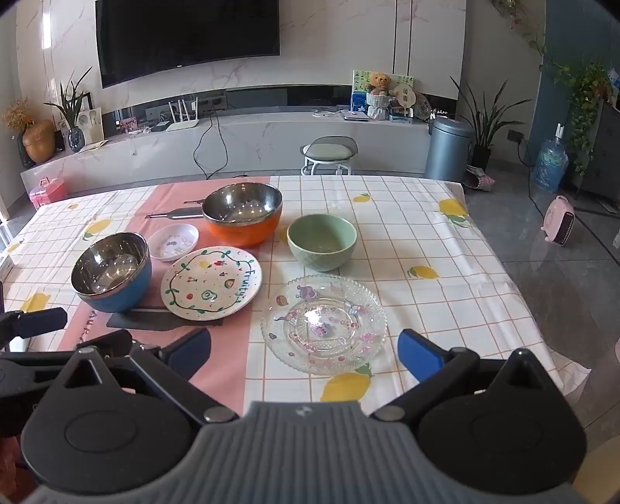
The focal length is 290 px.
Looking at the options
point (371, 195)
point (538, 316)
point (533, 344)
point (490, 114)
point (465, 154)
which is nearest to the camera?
point (533, 344)

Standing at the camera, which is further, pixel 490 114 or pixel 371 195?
pixel 490 114

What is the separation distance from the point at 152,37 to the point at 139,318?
176.9cm

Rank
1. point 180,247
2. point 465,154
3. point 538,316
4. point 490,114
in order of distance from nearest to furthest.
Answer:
point 180,247
point 538,316
point 465,154
point 490,114

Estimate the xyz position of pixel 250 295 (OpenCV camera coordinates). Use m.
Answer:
(-0.070, 0.043, 0.365)

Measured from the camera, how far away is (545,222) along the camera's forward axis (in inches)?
47.47

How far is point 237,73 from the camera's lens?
1467 millimetres

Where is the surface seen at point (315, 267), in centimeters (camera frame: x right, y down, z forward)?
(1.3, 0.9, 39.2)

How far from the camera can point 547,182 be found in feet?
5.38

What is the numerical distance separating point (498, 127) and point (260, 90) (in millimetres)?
1542

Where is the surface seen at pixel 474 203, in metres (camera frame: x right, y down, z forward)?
(0.953, -0.323, 1.414)

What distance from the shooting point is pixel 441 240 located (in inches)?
18.78

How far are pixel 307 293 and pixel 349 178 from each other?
37.2 centimetres

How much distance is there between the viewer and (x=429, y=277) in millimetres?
407

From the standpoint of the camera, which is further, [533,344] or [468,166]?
[468,166]

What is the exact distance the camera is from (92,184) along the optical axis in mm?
1599

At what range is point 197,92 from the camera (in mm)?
1518

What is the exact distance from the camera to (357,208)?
551 mm

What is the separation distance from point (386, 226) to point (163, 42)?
5.644ft

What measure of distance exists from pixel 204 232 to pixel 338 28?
5.165 feet

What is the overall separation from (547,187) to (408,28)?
1596 mm

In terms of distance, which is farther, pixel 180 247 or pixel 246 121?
pixel 246 121

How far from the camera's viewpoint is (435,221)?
1.707 ft
